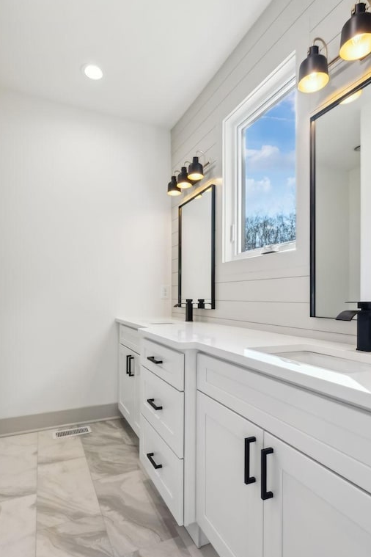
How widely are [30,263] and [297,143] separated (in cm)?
205

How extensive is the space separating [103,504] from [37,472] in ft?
1.84

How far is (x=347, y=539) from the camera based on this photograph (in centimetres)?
63

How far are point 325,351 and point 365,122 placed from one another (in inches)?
33.8

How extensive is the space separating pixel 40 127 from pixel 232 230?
174 centimetres

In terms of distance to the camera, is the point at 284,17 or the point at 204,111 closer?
the point at 284,17

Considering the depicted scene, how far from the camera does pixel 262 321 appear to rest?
69.0 inches

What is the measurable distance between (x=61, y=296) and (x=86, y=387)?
782mm

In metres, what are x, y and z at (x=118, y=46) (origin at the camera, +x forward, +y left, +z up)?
(2.13, 0.42, 1.45)

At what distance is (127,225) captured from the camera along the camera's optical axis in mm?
2897

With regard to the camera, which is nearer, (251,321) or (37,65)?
(251,321)

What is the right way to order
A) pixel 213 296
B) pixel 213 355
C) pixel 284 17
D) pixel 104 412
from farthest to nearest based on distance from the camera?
pixel 104 412 → pixel 213 296 → pixel 284 17 → pixel 213 355

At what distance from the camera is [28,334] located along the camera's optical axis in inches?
98.2

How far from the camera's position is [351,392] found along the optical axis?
618 millimetres

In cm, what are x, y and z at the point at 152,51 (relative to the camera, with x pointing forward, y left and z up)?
(218, 21, 145)

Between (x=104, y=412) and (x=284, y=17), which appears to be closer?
(x=284, y=17)

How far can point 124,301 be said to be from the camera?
284 centimetres

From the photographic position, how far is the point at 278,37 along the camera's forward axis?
173 cm

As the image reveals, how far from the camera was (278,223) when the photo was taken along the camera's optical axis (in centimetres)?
186

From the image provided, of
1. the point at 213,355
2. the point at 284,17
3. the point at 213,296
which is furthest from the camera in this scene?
the point at 213,296

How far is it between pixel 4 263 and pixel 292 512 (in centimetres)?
244

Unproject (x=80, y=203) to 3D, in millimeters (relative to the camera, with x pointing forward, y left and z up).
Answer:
(2731, 872, 611)

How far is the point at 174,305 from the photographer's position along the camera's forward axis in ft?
9.71
